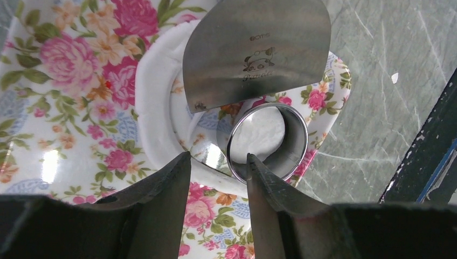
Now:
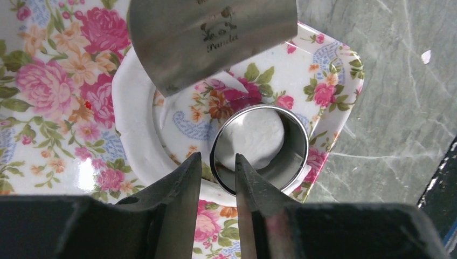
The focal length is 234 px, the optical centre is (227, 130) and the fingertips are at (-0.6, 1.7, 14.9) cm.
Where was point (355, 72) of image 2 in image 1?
[344, 83]
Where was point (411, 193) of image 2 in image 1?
[374, 192]
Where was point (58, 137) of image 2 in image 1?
[73, 113]
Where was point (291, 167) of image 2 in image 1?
[286, 164]
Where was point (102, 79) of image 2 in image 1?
[126, 61]
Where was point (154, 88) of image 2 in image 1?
[173, 76]
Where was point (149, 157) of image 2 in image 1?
[162, 140]
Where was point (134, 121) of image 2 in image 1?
[154, 104]
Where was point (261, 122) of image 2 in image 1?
[269, 120]
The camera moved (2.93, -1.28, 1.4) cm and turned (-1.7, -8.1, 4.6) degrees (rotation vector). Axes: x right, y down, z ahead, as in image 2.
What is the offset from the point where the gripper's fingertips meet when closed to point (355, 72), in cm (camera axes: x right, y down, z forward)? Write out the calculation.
Same point in image 1: (344, 83)
Lens distortion: small
Without the rotation = (344, 83) rotated by (1.7, 8.1, -4.6) degrees = (385, 60)
Parallax in x = 385 - 355 = 30 px
Pixels from centre = 385 - 227 = 158 px
Depth = (focal length * move right - pixels from centre * move ahead) / parallax = (234 * 2.93 - 158 * 1.4) / 30 = (685.62 - 221.2) / 30 = 464.42 / 30 = 15.5 cm
Right of the camera = (x - centre x) * depth / focal length = (355 - 227) * 15.5 / 234 = 8.5 cm
Down from the camera = (y - centre y) * depth / focal length = (72 - 130) * 15.5 / 234 = -3.8 cm
Offset = (right, down, depth) - fingertips = (8.5, -3.8, 15.5) - (-0.6, 1.7, 14.9) = (9.1, -5.5, 0.6) cm
If I closed now, would that point be between the fingertips? no
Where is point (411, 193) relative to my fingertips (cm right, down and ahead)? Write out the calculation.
Same point in image 1: (374, 192)
Lens distortion: small
Without the rotation = (374, 192) rotated by (1.7, 8.1, -4.6) degrees = (429, 176)
Parallax in x = 429 - 411 = 18 px
Pixels from centre = 429 - 227 = 202 px
Depth = (focal length * move right - pixels from centre * move ahead) / parallax = (234 * 2.93 - 202 * 1.4) / 18 = (685.62 - 282.8) / 18 = 402.82 / 18 = 22.4 cm
Right of the camera: about 17.9 cm
Down from the camera: about 6.1 cm
Offset = (right, down, depth) - fingertips = (17.9, 6.1, 22.4) - (-0.6, 1.7, 14.9) = (18.5, 4.4, 7.5) cm
If I closed now, would that point be between the fingertips? no
